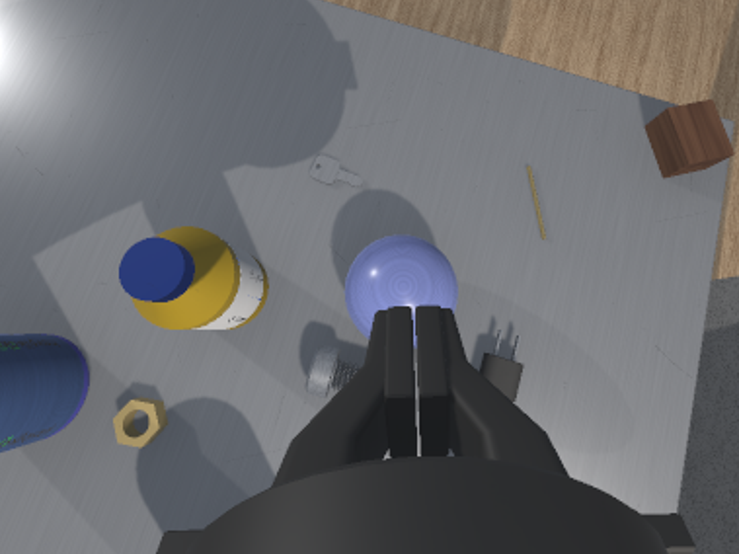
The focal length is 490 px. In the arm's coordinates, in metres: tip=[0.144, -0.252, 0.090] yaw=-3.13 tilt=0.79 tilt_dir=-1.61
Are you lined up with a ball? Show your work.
Ball: pixel (398, 279)
Spot straight below the gripper: (400, 333)
Error right in the image ~ -0.001 m
Error up in the image ~ 0.029 m
Image right, in the arm's axes = (cos(yaw), sin(yaw)) = (cos(-3.13), sin(-3.13)) = (-1.000, -0.012)
Image up, in the arm's axes = (-sin(yaw), cos(yaw)) = (0.012, -1.000)
Move = error right * image right + error up * image up = -0.001 * (-1.000, -0.012) + 0.029 * (0.012, -1.000) = (0.001, -0.029) m
New position = tip + move = (0.144, -0.252) + (0.001, -0.029) = (0.145, -0.281) m
Distance to move = sqrt(0.001**2 + (-0.029)**2) = 0.029 m
Lined up (within 0.02 m)? 0.029 >= 0.02, so no
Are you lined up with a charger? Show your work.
Charger: pixel (504, 369)
Spot straight below the gripper: (400, 333)
Error right in the image ~ 0.067 m
Error up in the image ~ -0.025 m
Image right, in the arm's axes = (cos(yaw), sin(yaw)) = (cos(-3.13), sin(-3.13)) = (-1.000, -0.012)
Image up, in the arm's axes = (-sin(yaw), cos(yaw)) = (0.012, -1.000)
Move = error right * image right + error up * image up = 0.067 * (-1.000, -0.012) + (-0.025) * (0.012, -1.000) = (-0.067, 0.024) m
New position = tip + move = (0.144, -0.252) + (-0.067, 0.024) = (0.077, -0.228) m
Distance to move = sqrt((-0.067)**2 + 0.024**2) = 0.071 m
Lined up (within 0.02 m)? 0.071 >= 0.02, so no
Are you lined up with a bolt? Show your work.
Bolt: pixel (328, 371)
Spot straight below the gripper: (400, 333)
Error right in the image ~ -0.044 m
Error up in the image ~ -0.021 m
Image right, in the arm's axes = (cos(yaw), sin(yaw)) = (cos(-3.13), sin(-3.13)) = (-1.000, -0.012)
Image up, in the arm's axes = (-sin(yaw), cos(yaw)) = (0.012, -1.000)
Move = error right * image right + error up * image up = -0.044 * (-1.000, -0.012) + (-0.021) * (0.012, -1.000) = (0.044, 0.022) m
New position = tip + move = (0.144, -0.252) + (0.044, 0.022) = (0.188, -0.230) m
Distance to move = sqrt(0.044**2 + 0.022**2) = 0.049 m
Lined up (within 0.02 m)? 0.049 >= 0.02, so no
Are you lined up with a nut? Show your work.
Nut: pixel (127, 426)
Spot straight below the gripper: (400, 333)
Error right in the image ~ -0.174 m
Error up in the image ~ -0.052 m
Image right, in the arm's axes = (cos(yaw), sin(yaw)) = (cos(-3.13), sin(-3.13)) = (-1.000, -0.012)
Image up, in the arm's axes = (-sin(yaw), cos(yaw)) = (0.012, -1.000)
Move = error right * image right + error up * image up = -0.174 * (-1.000, -0.012) + (-0.052) * (0.012, -1.000) = (0.173, 0.054) m
New position = tip + move = (0.144, -0.252) + (0.173, 0.054) = (0.317, -0.198) m
Distance to move = sqrt(0.173**2 + 0.054**2) = 0.181 m
Lined up (within 0.02 m)? 0.181 >= 0.02, so no
